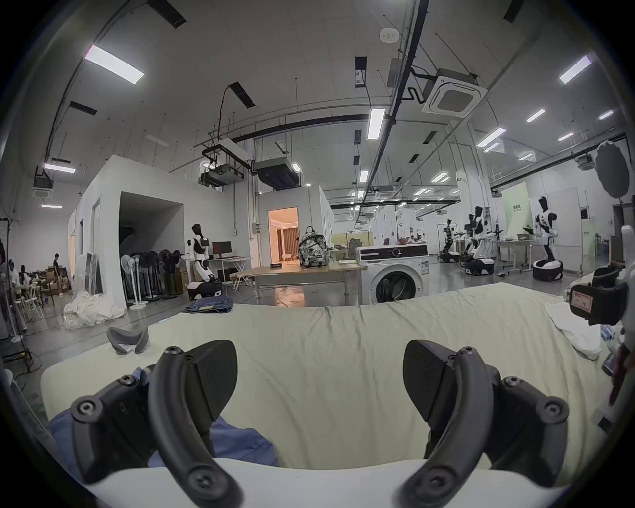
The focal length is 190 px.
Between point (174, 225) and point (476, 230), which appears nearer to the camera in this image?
point (476, 230)

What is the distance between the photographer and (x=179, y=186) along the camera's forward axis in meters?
4.00

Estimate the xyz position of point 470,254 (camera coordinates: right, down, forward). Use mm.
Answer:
(3731, -10, 3643)

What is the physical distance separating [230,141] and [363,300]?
4197mm

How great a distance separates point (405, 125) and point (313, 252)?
23.027 feet

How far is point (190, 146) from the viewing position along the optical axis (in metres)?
4.87

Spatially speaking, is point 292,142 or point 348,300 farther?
point 292,142

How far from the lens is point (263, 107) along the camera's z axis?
4.31m

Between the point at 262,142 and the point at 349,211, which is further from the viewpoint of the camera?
the point at 349,211

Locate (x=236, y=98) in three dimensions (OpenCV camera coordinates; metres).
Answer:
(-2.265, -4.377, 3.776)

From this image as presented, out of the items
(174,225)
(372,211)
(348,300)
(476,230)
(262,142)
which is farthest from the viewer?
(372,211)

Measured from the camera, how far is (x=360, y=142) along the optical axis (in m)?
6.75

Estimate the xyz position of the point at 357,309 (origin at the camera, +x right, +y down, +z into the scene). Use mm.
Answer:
(193, 269, 888)

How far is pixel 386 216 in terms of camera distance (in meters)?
7.25

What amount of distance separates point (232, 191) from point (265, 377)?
6842 millimetres

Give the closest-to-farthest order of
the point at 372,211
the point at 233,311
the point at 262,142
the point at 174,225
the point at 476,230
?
1. the point at 233,311
2. the point at 476,230
3. the point at 174,225
4. the point at 262,142
5. the point at 372,211

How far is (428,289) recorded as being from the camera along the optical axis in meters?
1.40

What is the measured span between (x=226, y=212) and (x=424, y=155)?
28.873 feet

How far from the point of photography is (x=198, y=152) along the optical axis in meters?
4.95

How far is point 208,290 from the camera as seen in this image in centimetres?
321.0

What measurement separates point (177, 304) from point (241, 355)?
11.840ft

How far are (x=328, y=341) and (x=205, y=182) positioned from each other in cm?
655.5

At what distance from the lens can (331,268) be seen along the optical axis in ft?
4.53
